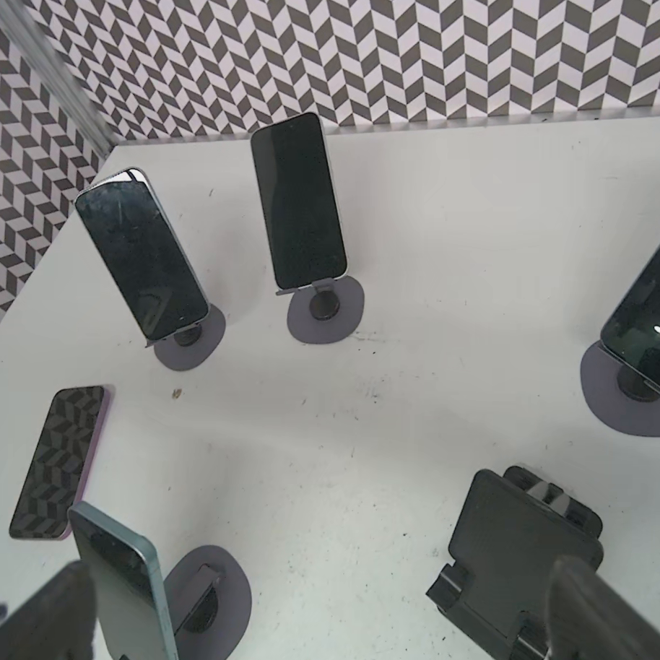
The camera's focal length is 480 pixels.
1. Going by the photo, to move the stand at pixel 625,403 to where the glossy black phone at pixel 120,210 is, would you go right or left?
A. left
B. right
A
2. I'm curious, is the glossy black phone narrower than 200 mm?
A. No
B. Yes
B
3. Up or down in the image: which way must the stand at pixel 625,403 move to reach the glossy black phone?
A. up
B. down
A
